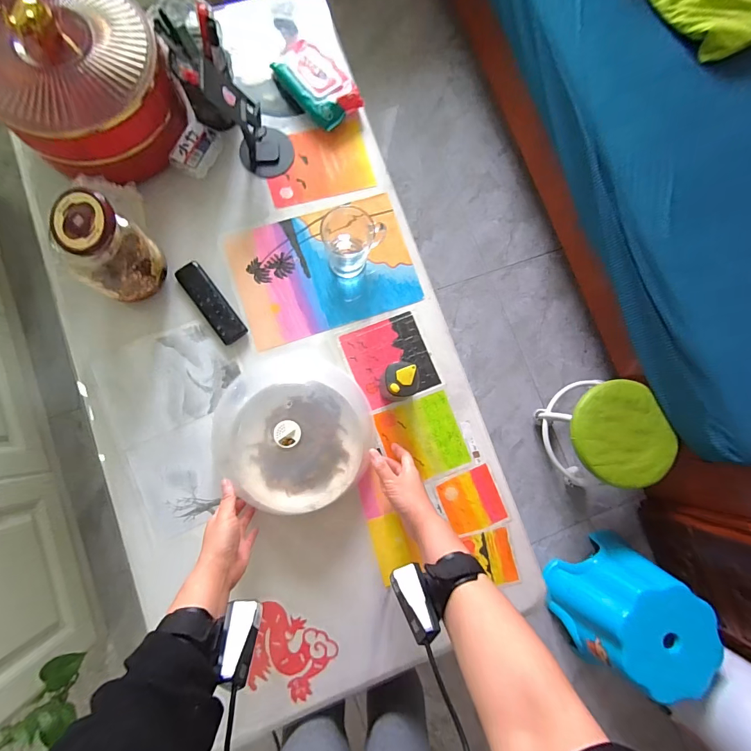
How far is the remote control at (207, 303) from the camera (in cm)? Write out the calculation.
Edge pixels: (183, 266), (238, 340)
Real size parallel to the image plane ≈ 15.3 cm
Size in the image = √((238 - 183)² + (340 - 266)²) = 92 px
Focal length ≈ 370 px
Distance = focal length × real size / size in the image = 370 × 15.3 / 92 = 61.5 cm
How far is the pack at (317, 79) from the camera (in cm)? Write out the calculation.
Edge pixels: (287, 45), (356, 111)
Real size parallel to the image plane ≈ 17.0 cm
Size in the image = √((356 - 287)² + (111 - 45)²) = 95 px
Distance = focal length × real size / size in the image = 370 × 17.0 / 95 = 66.2 cm
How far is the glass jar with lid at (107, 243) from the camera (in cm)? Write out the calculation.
Edge pixels: (56, 198), (153, 295)
Real size parallel to the image plane ≈ 19.8 cm
Size in the image = √((153 - 56)² + (295 - 198)²) = 137 px
Distance = focal length × real size / size in the image = 370 × 19.8 / 137 = 53.5 cm
